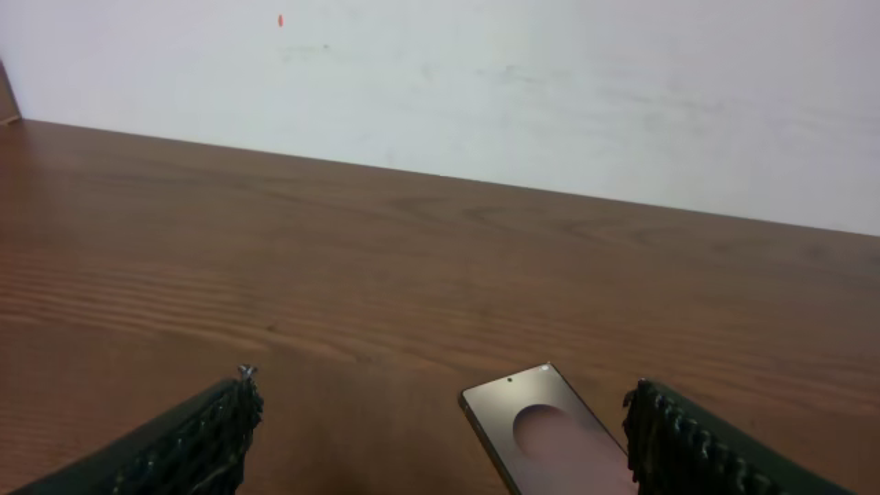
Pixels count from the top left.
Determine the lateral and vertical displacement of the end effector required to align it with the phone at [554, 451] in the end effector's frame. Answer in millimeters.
68 mm right, 157 mm down.
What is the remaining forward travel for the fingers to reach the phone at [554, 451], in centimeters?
12 cm.
